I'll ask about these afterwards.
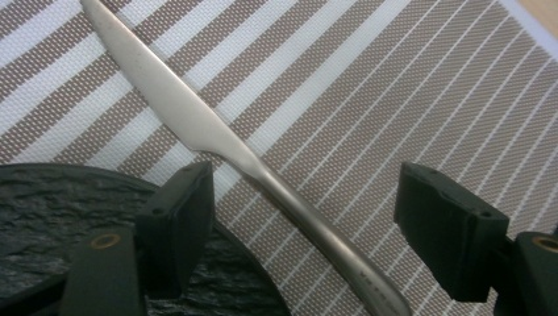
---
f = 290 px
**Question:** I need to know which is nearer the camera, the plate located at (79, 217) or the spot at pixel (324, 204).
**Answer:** the plate located at (79, 217)

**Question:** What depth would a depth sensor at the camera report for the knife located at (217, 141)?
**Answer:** 0.14m

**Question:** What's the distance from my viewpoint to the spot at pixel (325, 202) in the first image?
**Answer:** 0.15m

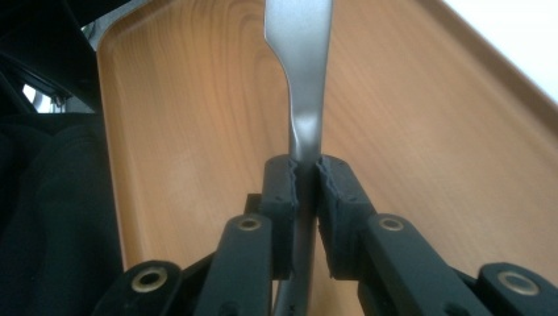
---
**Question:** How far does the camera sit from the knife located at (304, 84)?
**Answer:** 0.08m

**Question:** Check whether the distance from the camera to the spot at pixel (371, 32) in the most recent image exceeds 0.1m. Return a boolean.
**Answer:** true

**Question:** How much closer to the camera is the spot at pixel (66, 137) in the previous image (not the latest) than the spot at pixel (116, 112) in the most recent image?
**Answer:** 0.12m

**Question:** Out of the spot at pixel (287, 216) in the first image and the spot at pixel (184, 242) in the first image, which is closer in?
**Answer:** the spot at pixel (184, 242) in the first image

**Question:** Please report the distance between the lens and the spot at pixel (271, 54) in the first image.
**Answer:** 0.15m

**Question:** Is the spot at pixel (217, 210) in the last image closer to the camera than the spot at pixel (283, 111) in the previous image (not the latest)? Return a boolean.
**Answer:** false

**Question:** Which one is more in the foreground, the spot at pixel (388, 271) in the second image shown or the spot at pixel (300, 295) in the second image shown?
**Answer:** the spot at pixel (388, 271) in the second image shown

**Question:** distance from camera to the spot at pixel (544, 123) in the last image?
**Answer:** 0.16m

